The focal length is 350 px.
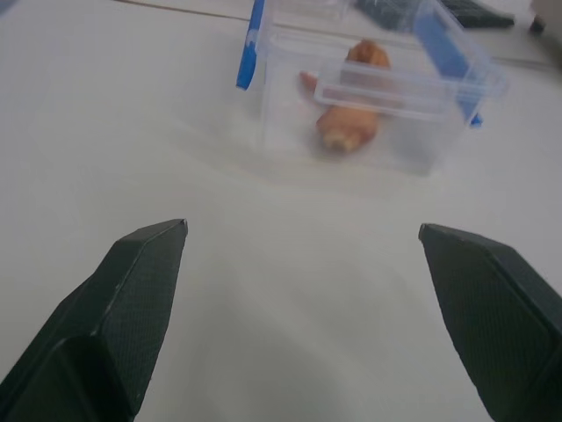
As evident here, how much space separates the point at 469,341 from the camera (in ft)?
0.25

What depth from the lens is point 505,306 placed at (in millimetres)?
65

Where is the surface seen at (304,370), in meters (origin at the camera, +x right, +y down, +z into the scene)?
(0.008, 0.053, 0.115)

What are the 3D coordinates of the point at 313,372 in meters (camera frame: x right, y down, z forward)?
(0.011, 0.053, 0.115)

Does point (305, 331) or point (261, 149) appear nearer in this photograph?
point (305, 331)

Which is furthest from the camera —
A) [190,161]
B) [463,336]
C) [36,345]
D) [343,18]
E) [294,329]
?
[343,18]

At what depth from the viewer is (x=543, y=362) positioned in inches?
2.26

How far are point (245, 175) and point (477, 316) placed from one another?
135 millimetres

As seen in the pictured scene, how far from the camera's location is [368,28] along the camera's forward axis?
0.33 metres

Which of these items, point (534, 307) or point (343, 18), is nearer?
point (534, 307)

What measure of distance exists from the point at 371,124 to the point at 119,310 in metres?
0.17

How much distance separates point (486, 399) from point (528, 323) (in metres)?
0.02

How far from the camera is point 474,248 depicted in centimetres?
7.5

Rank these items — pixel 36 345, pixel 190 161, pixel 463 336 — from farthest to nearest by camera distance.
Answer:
pixel 190 161 → pixel 463 336 → pixel 36 345

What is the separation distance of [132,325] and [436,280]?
75 millimetres

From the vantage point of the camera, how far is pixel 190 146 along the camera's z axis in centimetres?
19.5

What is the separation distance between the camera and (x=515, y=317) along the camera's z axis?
0.06 m

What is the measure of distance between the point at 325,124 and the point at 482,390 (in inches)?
6.11

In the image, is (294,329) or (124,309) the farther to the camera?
(294,329)

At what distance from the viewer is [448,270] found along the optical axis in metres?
0.09

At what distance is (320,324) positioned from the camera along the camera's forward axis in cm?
12.6

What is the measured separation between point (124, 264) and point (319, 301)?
0.08 metres

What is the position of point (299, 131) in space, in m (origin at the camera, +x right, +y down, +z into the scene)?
(0.010, -0.047, 0.202)
